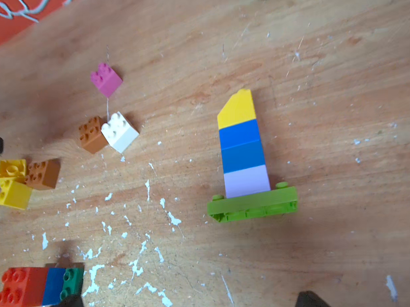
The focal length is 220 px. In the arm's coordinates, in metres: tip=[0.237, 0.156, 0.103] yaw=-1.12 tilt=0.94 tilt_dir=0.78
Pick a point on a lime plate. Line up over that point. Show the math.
Lime plate: pixel (254, 204)
Going straight down, the gripper lands at: (238, 294)
Offset right in the picture ≈ 0.023 m
Offset up in the picture ≈ 0.056 m
Picture right, in the arm's axes = (cos(yaw), sin(yaw)) = (cos(-1.12), sin(-1.12)) = (0.436, -0.900)
Picture up, in the arm's axes = (-sin(yaw), cos(yaw)) = (0.900, 0.436)
Move = offset right · picture right + offset up · picture up = 0.023 · (0.436, -0.900) + 0.056 · (0.900, 0.436) = (0.060, 0.004) m
Goal = tip + move = (0.237, 0.156) + (0.060, 0.004) = (0.297, 0.160) m
Length of the move = √(0.060² + 0.004²) = 0.060 m
Already lined up (within 0.02 m)? 0.060 ≥ 0.02, so no
